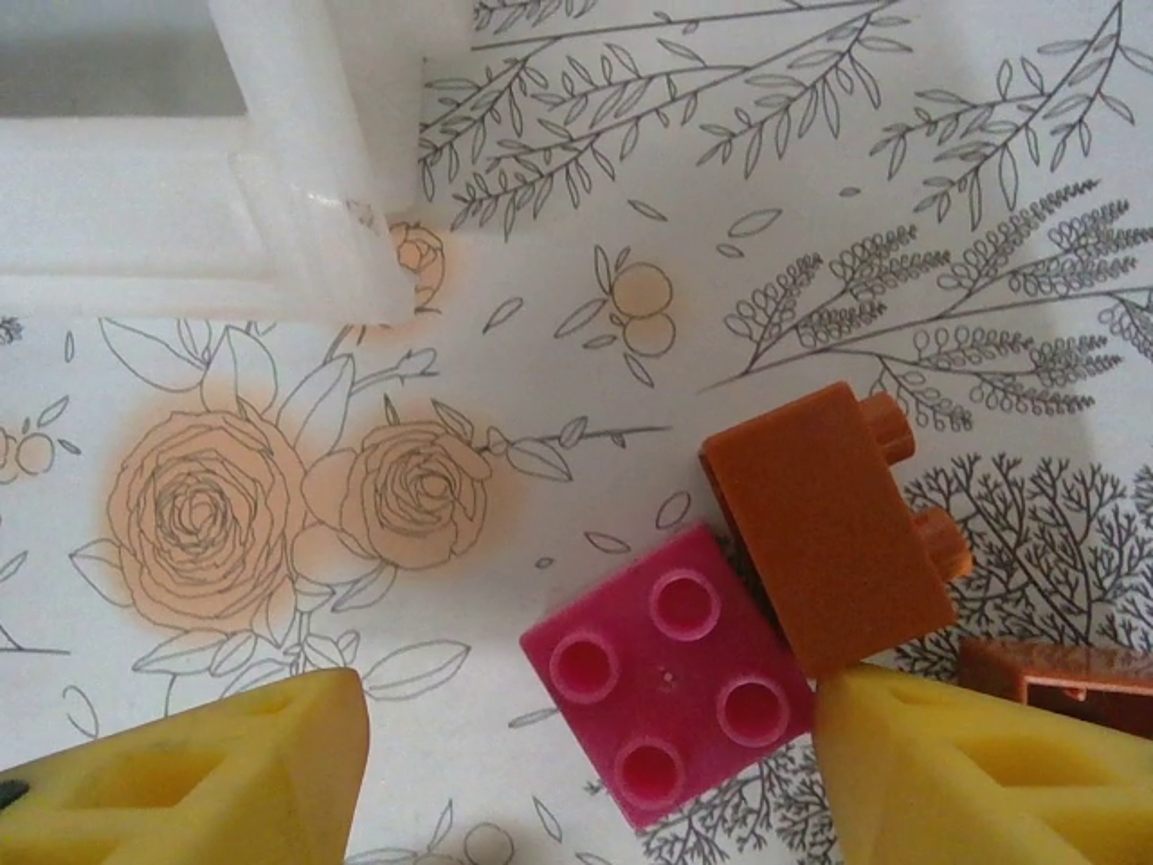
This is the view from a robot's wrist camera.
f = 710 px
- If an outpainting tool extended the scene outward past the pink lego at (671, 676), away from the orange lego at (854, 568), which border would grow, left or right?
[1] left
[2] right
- 1
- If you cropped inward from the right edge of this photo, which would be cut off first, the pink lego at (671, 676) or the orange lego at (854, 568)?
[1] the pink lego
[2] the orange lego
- 2
